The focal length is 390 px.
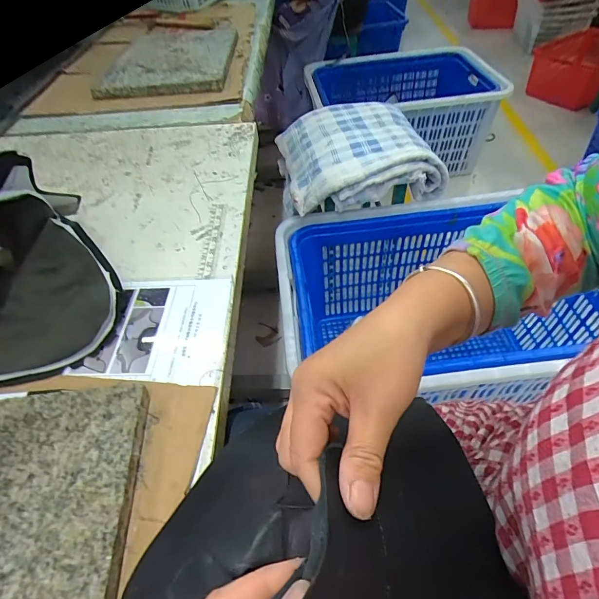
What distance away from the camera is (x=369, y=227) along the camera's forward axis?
44.26 inches

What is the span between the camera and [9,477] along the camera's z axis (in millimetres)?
327

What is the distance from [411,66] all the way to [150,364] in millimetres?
2181

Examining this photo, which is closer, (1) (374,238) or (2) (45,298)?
(2) (45,298)

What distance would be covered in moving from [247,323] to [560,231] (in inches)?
44.62

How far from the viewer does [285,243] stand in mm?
1086

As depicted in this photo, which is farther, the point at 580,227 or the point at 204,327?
the point at 204,327

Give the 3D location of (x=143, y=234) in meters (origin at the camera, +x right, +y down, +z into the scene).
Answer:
(-0.230, -0.095, 0.572)

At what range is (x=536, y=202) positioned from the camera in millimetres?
311

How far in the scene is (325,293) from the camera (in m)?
1.29

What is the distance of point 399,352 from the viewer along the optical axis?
22.8cm

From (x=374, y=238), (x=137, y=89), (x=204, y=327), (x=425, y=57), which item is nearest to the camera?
(x=204, y=327)

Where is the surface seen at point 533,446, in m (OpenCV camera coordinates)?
(0.116, 0.073, 0.192)

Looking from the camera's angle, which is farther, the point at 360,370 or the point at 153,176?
the point at 153,176

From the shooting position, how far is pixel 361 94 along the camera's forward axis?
85.08 inches

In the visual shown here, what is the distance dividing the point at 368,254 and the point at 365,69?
1.34 metres

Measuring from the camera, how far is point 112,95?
862 mm

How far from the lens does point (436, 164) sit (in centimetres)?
106.4

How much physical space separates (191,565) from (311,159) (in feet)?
3.41

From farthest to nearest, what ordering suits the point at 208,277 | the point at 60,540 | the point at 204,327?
the point at 208,277 > the point at 204,327 > the point at 60,540

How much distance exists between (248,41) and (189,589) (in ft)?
4.06

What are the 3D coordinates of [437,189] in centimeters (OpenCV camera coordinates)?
(40.8, -32.6, 114.7)
